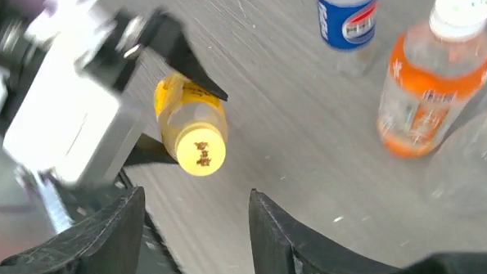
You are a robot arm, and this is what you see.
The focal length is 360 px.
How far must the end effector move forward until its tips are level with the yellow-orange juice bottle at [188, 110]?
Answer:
3.7in
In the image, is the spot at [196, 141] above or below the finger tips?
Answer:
above
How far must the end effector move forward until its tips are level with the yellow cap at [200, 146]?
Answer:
2.1in
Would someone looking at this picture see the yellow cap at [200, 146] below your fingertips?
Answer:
no
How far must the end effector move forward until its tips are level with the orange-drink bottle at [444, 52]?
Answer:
4.9in
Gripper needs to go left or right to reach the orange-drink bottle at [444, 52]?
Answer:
right
